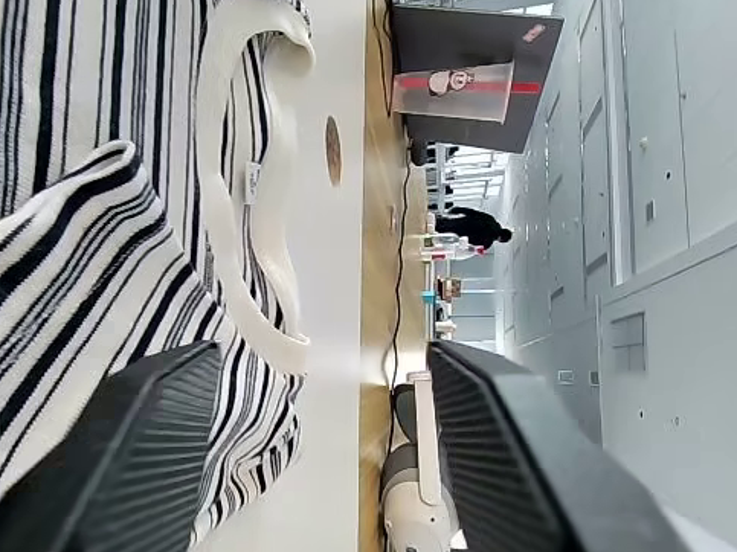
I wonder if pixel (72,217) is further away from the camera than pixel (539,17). No.
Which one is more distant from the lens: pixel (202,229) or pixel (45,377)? pixel (202,229)
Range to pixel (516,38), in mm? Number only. 709
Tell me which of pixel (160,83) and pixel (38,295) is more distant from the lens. pixel (160,83)
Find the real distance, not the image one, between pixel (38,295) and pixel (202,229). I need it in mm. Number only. 69
